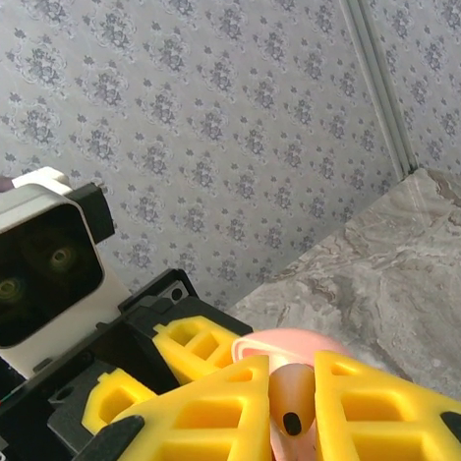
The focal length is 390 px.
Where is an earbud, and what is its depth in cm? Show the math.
Location: (291, 381)
Opposite edges: (291, 364), (291, 436)
Size in the image = 436 - 364 = 72 px
Physical size: about 1.5 cm
Distance from the camera = focal length * physical size / size in the image = 390 * 1.5 / 72 = 8.1 cm
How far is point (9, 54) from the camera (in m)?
0.533
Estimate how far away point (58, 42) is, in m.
0.553
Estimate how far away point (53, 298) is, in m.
0.134
